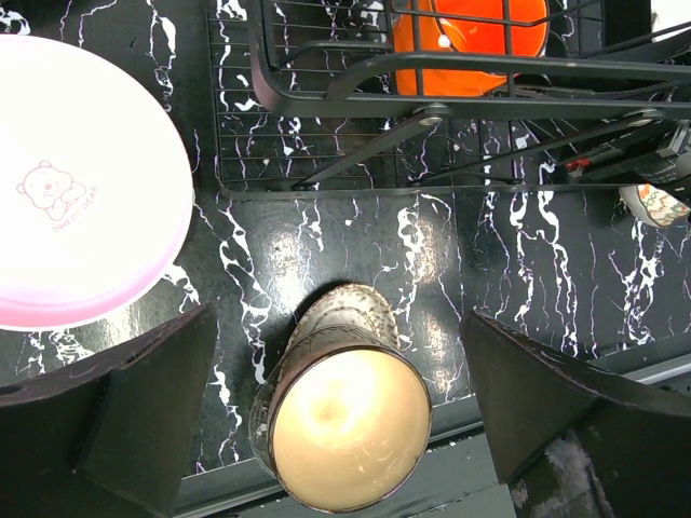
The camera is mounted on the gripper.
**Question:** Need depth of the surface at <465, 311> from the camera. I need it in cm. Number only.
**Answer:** 43.2

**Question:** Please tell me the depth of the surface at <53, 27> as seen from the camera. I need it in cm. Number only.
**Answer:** 30.6

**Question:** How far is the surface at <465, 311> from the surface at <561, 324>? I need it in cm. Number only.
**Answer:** 13.0

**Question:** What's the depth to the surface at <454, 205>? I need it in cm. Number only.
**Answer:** 42.1

